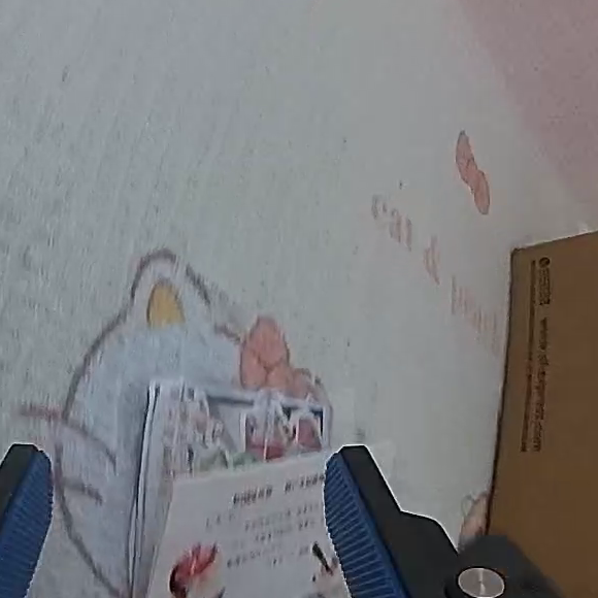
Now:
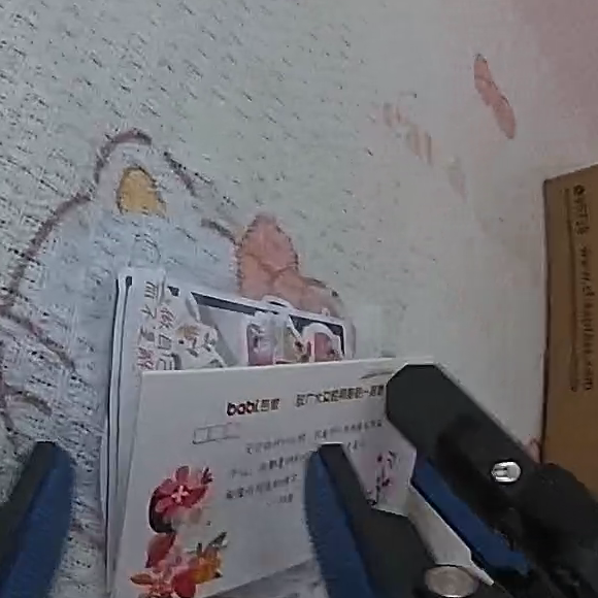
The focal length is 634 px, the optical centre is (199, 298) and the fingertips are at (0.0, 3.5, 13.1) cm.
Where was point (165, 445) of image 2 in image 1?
[187, 529]
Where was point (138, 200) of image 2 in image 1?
[164, 314]
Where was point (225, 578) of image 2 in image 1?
out of view
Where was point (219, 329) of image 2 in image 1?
[224, 422]
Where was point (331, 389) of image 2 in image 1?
[312, 474]
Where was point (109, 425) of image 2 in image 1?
[138, 505]
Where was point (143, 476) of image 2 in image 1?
[166, 553]
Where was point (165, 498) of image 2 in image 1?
[182, 569]
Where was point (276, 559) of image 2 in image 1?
out of view
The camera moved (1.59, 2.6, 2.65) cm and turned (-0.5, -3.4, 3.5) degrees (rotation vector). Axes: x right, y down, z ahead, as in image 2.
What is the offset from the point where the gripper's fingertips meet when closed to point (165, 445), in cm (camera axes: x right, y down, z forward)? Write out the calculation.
Same point in image 1: (187, 529)
Lens distortion: too large to triangulate
Estimated depth ≈ 12.3 cm
Right of the camera = (x - centre x) · depth / focal length = (165 - 199) · 12.3 / 634 = -0.7 cm
Down from the camera = (y - centre y) · depth / focal length = (445 - 298) · 12.3 / 634 = 2.9 cm
Offset = (right, down, depth) - fingertips = (-0.7, 2.9, 12.3) - (0.0, 3.5, 13.1) = (-0.7, -0.6, -0.8) cm
Between the fingers? yes
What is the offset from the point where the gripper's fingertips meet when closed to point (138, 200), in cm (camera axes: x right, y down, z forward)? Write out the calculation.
Same point in image 1: (164, 314)
Lens distortion: small
Without the rotation = (164, 314) rotated by (0.5, 3.4, -3.5) degrees = (203, 309)
Disparity in y = 309 - 200 = 109 px
Pixels from centre = 309 - 298 = 11 px
Depth = (focal length · move down - pixels from centre · move ahead) / disparity = (634 · 2.6 - 11 · 2.65) / 109 = (1648.4 - 29.15) / 109 = 1619.25 / 109 = 14.9 cm
Right of the camera = (x - centre x) · depth / focal length = (138 - 199) · 14.9 / 634 = -1.4 cm
Down from the camera = (y - centre y) · depth / focal length = (200 - 298) · 14.9 / 634 = -2.3 cm
Offset = (right, down, depth) - fingertips = (-1.4, -2.3, 14.9) - (0.0, 3.5, 13.1) = (-1.4, -5.8, 1.8) cm
Between the fingers? no
